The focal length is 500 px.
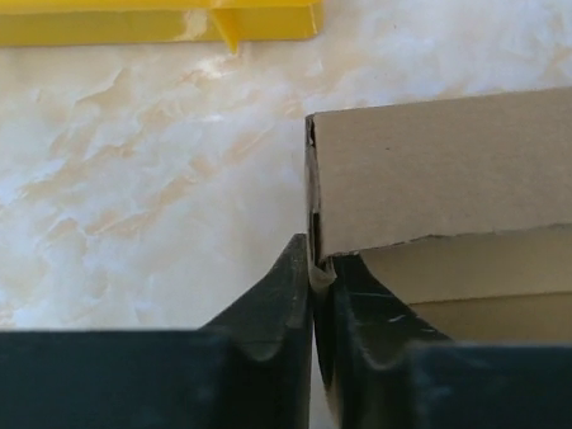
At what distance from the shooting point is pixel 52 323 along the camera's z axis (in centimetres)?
21.2

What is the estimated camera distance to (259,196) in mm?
207

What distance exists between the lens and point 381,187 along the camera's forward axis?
0.108 metres

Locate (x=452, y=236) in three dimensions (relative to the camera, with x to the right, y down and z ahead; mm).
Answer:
(33, 4, 97)

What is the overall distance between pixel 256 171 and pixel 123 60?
8.4 cm

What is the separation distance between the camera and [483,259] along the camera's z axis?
0.166 meters

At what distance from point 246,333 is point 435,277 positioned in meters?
0.110

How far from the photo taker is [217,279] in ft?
0.671

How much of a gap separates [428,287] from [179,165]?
4.49 inches

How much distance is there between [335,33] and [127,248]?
0.129 meters

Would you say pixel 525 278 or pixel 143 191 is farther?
pixel 143 191

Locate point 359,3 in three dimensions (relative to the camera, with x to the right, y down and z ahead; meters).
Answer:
(0.033, -0.095, 0.215)

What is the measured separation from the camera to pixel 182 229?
210 millimetres

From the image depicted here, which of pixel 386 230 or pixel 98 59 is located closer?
pixel 386 230

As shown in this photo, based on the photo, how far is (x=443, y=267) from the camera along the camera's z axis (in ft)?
0.555

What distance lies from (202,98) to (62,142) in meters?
0.066

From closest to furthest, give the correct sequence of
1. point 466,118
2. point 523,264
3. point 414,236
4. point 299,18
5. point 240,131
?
point 414,236 < point 466,118 < point 523,264 < point 299,18 < point 240,131

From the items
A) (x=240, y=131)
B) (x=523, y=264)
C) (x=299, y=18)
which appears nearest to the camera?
(x=523, y=264)

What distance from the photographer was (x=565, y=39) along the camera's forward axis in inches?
7.80

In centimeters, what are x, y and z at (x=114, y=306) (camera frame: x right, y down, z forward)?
(-6.9, 3.7, 20.9)

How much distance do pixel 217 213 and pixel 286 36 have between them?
82 millimetres

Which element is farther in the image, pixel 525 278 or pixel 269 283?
pixel 525 278

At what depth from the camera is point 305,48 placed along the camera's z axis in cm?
21.5
